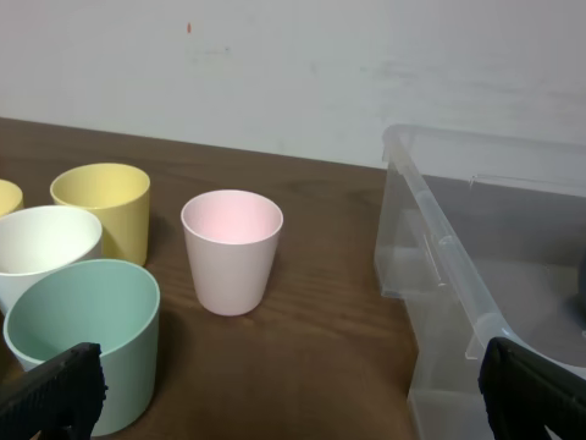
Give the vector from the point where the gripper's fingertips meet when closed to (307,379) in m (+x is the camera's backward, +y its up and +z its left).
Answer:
(-0.191, -0.081, -0.013)

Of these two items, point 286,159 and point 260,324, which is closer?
point 260,324

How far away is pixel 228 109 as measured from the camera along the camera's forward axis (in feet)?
1.948

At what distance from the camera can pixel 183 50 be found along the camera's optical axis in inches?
21.95

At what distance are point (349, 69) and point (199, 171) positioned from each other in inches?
9.84

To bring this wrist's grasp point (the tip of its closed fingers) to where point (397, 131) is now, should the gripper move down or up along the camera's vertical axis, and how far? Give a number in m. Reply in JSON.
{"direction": "up", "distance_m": 0.113}

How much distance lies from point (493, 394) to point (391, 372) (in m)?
0.237

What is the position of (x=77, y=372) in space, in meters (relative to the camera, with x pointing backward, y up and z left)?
(-0.083, -0.033, 0.046)

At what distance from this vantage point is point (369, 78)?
549 millimetres

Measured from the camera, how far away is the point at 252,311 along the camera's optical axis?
0.338 meters

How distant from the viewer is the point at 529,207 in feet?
1.293

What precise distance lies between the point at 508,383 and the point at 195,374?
9.64 inches

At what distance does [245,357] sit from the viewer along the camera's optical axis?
0.973ft

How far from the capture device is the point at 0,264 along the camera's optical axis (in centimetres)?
26.5

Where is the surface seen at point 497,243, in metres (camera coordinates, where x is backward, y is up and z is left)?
(-0.420, -0.025, -0.215)

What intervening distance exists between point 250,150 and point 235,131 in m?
0.039

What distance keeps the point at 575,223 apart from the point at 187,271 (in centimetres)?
38.6

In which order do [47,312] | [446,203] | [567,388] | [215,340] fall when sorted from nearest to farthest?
[567,388] < [47,312] < [215,340] < [446,203]

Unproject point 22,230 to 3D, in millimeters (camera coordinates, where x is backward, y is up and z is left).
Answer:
(-279, -8, 195)

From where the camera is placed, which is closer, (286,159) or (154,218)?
(154,218)

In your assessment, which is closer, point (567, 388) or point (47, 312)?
point (567, 388)

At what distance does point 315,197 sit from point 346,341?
0.777 ft

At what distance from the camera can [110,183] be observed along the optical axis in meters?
0.356

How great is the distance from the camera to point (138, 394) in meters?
0.235

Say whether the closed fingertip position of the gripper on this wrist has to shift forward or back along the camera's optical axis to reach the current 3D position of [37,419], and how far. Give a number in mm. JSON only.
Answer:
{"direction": "back", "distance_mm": 25}

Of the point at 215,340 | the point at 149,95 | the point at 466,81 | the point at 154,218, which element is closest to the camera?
the point at 215,340

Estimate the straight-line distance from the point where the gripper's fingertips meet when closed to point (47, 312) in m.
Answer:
0.199
